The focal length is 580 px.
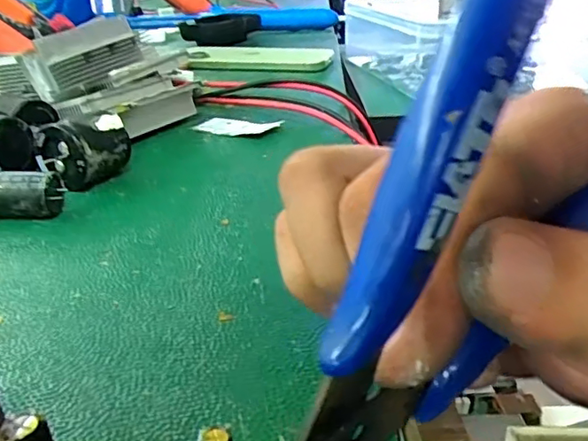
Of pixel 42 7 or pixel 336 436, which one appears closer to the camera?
pixel 336 436

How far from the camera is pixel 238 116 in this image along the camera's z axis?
14.32 inches

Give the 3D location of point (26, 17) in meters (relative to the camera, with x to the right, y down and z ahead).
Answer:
(-0.183, -0.139, 0.395)

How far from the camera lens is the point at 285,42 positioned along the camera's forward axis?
2.287ft

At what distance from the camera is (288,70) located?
1.617ft

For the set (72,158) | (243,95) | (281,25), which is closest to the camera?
(72,158)

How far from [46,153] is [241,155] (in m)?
0.095

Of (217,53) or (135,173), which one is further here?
(217,53)

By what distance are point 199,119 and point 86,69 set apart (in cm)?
7.5

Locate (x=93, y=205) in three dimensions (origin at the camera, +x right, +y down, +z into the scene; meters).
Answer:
(-0.087, -0.007, 0.249)

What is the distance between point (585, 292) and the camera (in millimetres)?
98

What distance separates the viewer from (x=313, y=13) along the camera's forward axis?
74.7 centimetres

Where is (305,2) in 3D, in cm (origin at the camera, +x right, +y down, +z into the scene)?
(3.4, -61.9, 163.6)

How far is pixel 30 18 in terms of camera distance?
0.400 meters

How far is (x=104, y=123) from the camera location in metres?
0.262

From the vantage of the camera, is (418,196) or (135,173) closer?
(418,196)

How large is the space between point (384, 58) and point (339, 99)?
0.192 m

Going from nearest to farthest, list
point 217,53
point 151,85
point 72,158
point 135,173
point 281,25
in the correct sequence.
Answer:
point 72,158 → point 135,173 → point 151,85 → point 217,53 → point 281,25

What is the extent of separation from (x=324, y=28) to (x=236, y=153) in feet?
1.636

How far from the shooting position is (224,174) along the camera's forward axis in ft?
0.900

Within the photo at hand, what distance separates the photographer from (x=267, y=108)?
36.4cm

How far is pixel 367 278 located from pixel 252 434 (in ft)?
0.194

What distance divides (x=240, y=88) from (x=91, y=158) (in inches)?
6.21
